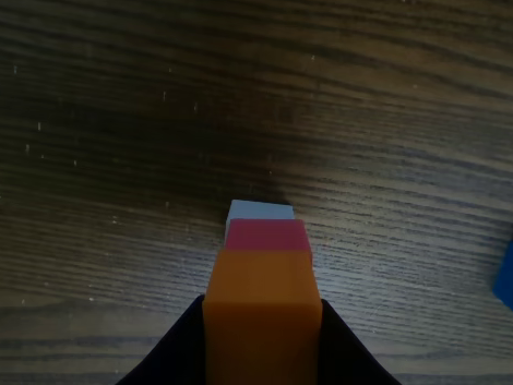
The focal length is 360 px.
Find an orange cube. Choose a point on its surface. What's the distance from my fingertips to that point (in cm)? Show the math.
Where the fingertips would meet: at (258, 320), depth ≈ 9.6 cm
Orange cube: at (261, 304), depth ≈ 7.9 cm
Forward = object depth - fingertip depth = 7.9 - 9.6 = -1.7 cm
Right of the fingertips ≈ 0.1 cm
Down from the fingertips ≈ -1.0 cm
Straight-line distance = sqrt(forward^2 + right^2 + down^2) = sqrt((-1.7)^2 + 0.1^2 + (-1.0)^2) = 2.0 cm
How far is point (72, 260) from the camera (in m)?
0.16
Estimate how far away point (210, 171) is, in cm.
14.9
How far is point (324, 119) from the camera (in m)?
0.14
